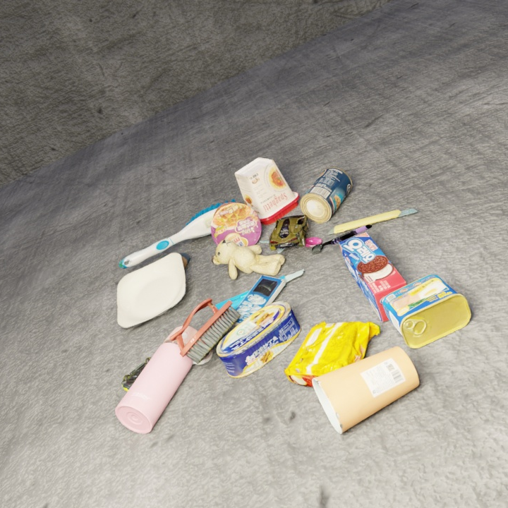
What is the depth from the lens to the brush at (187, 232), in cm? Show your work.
Edges: (125, 268), (234, 201)
True size parallel to the image plane ≈ 30.2 cm
Size in the image = √((234 − 125)² + (268 − 201)²) = 128 px
Focal length ≈ 650 px
Depth = focal length × true size ÷ size in the image = 650 × 30.2 ÷ 128 = 153.4 cm
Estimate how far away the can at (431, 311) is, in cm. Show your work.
Edges: (394, 326), (462, 294)
True size parallel to the image plane ≈ 10.9 cm
Size in the image = √((462 − 394)² + (326 − 294)²) = 75 px
Depth = focal length × true size ÷ size in the image = 650 × 10.9 ÷ 75 = 94.5 cm
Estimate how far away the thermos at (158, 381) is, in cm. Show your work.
Edges: (178, 344), (123, 426)
True size parallel to the image plane ≈ 16.2 cm
Size in the image = √((178 − 123)² + (426 − 344)²) = 99 px
Depth = focal length × true size ÷ size in the image = 650 × 16.2 ÷ 99 = 106.4 cm
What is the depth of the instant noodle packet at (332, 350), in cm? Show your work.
Edges: (285, 374), (378, 325)
True size parallel to the image plane ≈ 15.5 cm
Size in the image = √((378 − 285)² + (374 − 325)²) = 105 px
Depth = focal length × true size ÷ size in the image = 650 × 15.5 ÷ 105 = 96.0 cm
